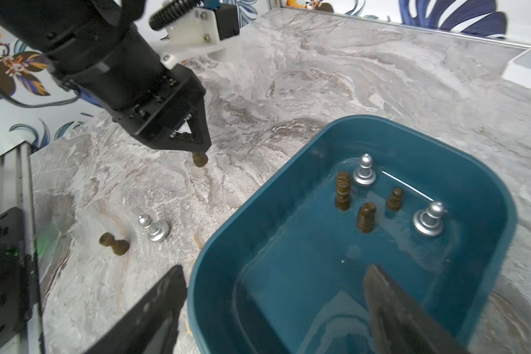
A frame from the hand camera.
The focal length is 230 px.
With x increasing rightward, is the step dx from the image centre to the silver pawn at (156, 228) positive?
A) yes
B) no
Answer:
B
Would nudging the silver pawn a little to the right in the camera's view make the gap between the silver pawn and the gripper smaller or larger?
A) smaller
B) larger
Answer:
A
